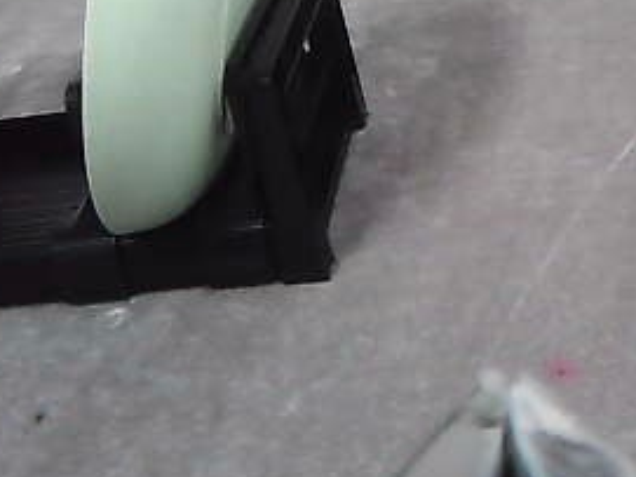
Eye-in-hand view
Input: Please report the distance between the lens and the spot at [559, 160]. Reply in plain English.
Output: Measured from the camera, the spot at [559, 160] is 15.6 in away.
Input: What depth would a depth sensor at the camera report for the spot at [285, 233]? Reply in plain English.
Output: Measured from the camera, the spot at [285, 233] is 14.4 in away.
Input: Given 7 in, is the spot at [555, 121] nearer the camera than that?
Output: no
Input: Estimate how far from the lens the spot at [52, 264] is. Reply in plain English.
Output: Along the camera's viewing axis, the spot at [52, 264] is 15.3 in out.
Input: From the spot at [559, 160], how far is the spot at [526, 123]? Reply in plain English.
Output: The spot at [559, 160] and the spot at [526, 123] are 1.4 in apart.
